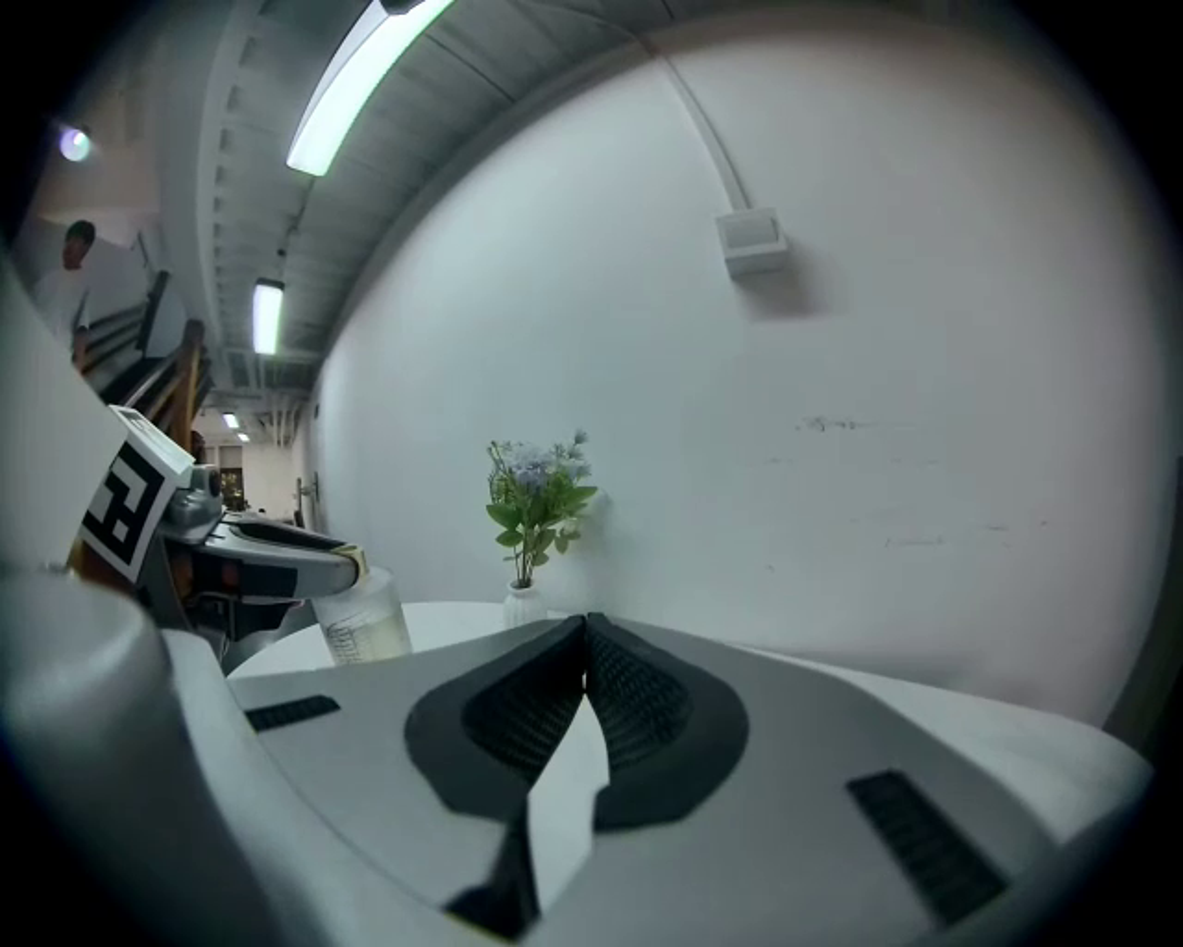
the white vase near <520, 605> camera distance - 12.4 inches
